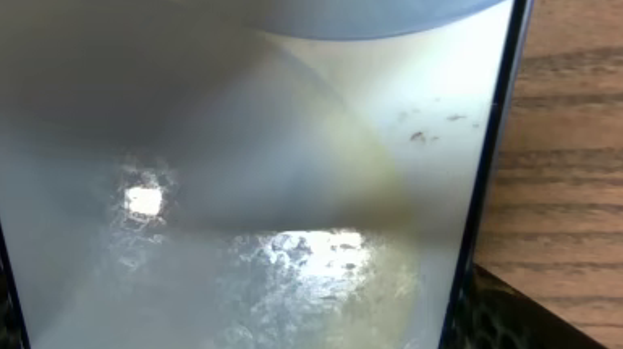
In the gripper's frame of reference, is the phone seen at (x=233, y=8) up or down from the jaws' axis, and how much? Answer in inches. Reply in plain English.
Jog 2.1 in up.
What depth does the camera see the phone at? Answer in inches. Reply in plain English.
I'd say 2.6 in.
